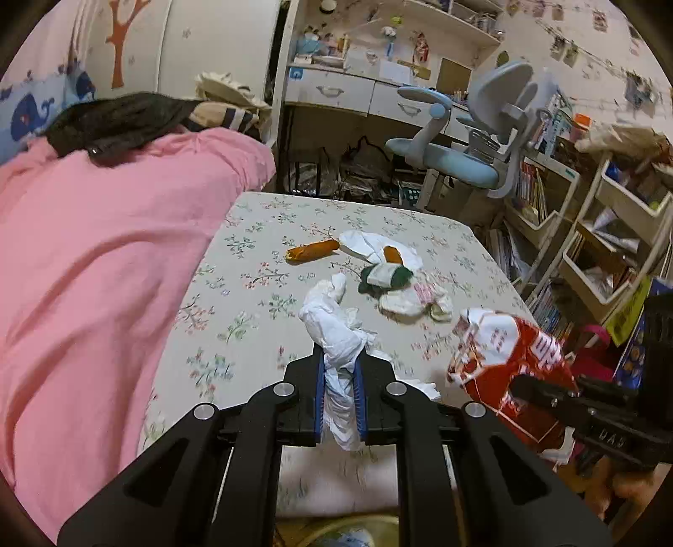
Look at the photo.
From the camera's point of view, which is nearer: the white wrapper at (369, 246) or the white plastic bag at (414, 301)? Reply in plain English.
The white plastic bag.

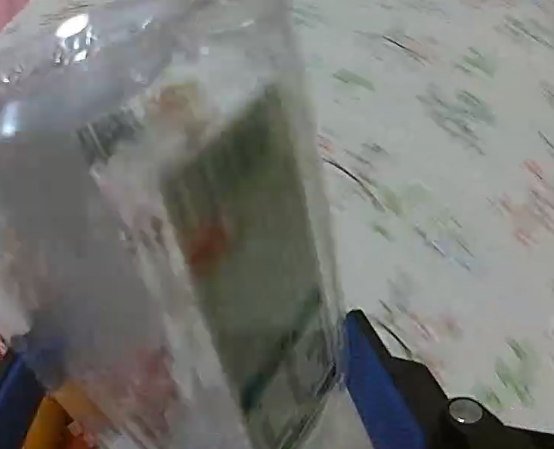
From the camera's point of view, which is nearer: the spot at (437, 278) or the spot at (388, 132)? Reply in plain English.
The spot at (437, 278).

